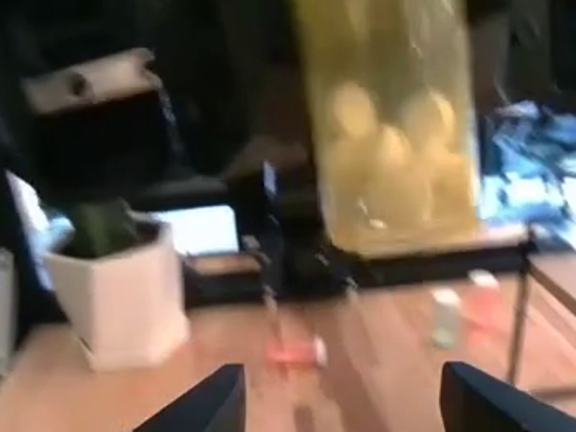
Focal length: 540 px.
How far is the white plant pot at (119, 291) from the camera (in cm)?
57.2
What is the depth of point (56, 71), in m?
0.15
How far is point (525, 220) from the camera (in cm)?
323.6
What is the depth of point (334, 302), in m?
0.70
